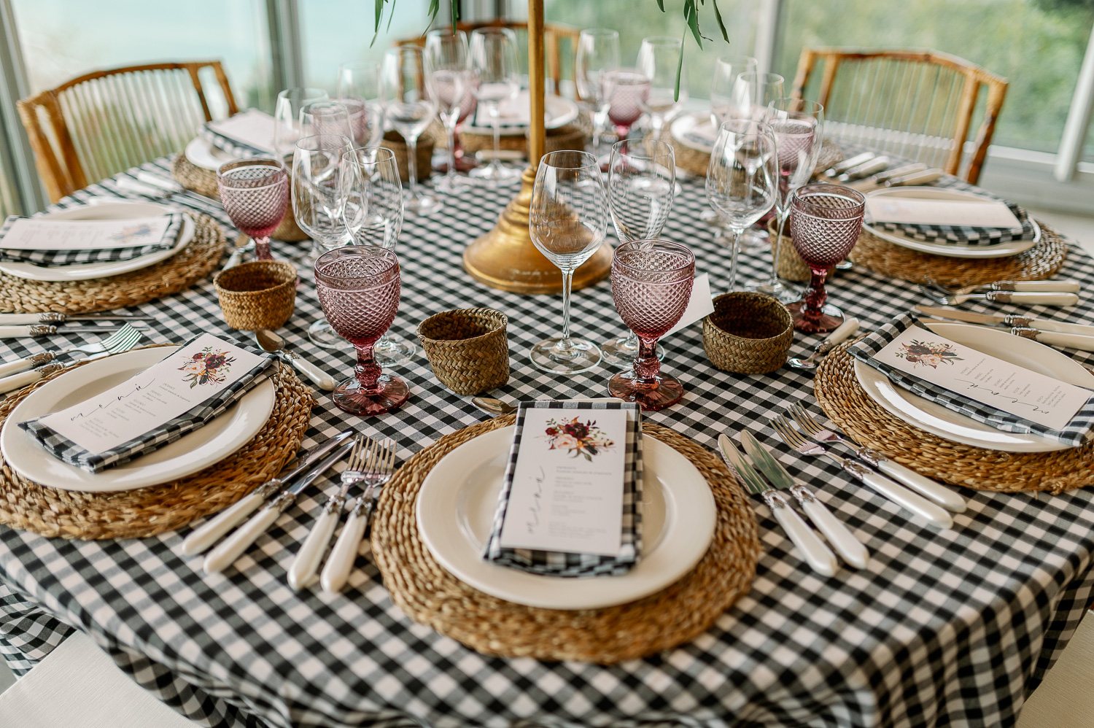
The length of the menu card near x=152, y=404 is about 0.23 meters.
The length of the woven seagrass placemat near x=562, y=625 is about 0.30 meters.
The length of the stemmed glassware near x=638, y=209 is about 0.25 meters.
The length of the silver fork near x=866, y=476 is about 0.19 meters.
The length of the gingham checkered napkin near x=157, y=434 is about 0.22 meters.
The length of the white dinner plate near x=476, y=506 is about 0.26 meters.
